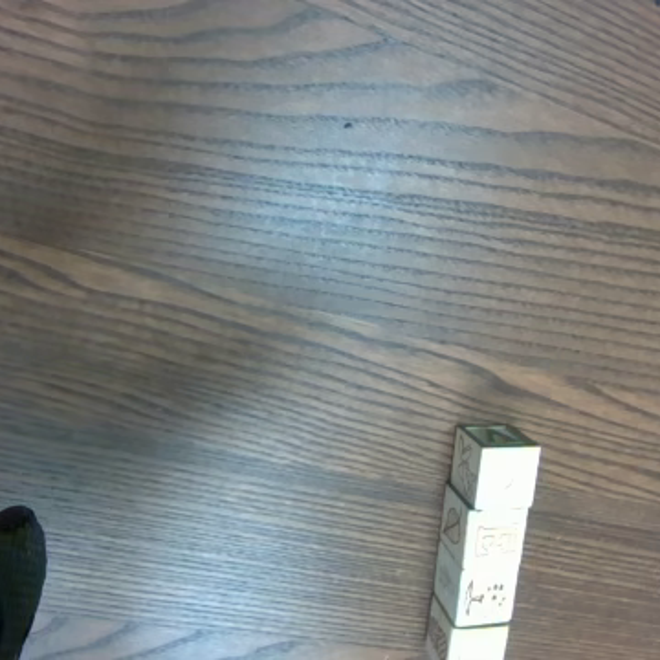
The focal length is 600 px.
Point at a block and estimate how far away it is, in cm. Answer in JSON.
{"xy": [497, 455], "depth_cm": 26.7}
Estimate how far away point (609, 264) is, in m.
0.295
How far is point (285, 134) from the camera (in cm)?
24.8
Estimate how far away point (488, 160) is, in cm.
27.1
